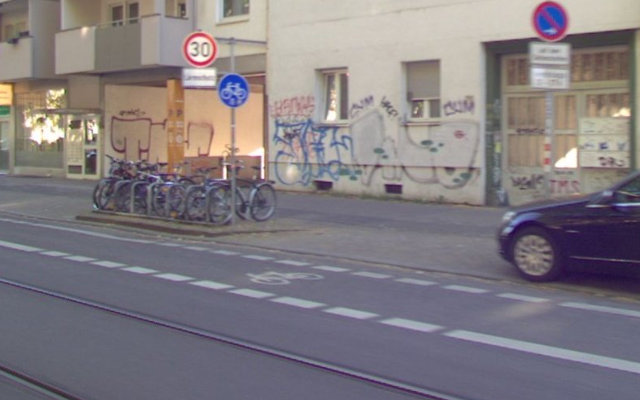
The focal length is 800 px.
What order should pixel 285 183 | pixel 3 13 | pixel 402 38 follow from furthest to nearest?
1. pixel 3 13
2. pixel 285 183
3. pixel 402 38

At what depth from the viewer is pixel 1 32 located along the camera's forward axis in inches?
1294

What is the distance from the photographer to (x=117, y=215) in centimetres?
1614

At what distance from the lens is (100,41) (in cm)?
2462

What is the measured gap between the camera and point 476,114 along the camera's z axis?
16.7 metres

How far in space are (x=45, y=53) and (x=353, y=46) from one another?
14248mm

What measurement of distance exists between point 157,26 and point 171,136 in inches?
142

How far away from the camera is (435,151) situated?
57.6ft

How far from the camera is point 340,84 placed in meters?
19.9

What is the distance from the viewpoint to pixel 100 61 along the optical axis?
81.3 ft

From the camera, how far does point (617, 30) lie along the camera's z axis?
14.4 m

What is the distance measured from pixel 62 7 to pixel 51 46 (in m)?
1.45

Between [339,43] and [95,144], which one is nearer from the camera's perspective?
[339,43]

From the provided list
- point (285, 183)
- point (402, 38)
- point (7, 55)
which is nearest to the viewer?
point (402, 38)

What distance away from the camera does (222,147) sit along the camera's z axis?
31.3 meters

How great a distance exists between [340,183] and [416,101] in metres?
2.97

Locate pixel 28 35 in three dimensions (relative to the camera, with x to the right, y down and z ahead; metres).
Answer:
(-10.13, -5.63, 28.22)

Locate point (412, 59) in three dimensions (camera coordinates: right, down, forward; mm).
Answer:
(2089, -3075, 17838)

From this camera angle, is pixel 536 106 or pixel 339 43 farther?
pixel 339 43

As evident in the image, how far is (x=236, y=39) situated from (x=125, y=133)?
761 centimetres

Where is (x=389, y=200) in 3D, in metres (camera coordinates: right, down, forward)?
(1.61, 0.00, 18.55)

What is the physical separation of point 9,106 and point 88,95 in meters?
5.74

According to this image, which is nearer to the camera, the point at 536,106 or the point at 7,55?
the point at 536,106
